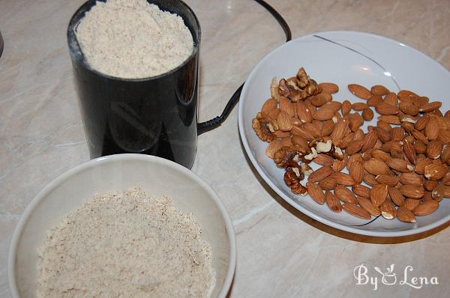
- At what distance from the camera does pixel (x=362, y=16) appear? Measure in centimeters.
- 75 cm
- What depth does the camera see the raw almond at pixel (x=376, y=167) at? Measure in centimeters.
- 61 cm
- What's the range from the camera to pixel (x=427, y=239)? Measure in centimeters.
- 59 cm
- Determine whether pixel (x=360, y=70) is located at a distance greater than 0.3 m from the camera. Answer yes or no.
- Yes
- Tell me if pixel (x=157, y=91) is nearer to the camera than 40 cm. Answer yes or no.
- No
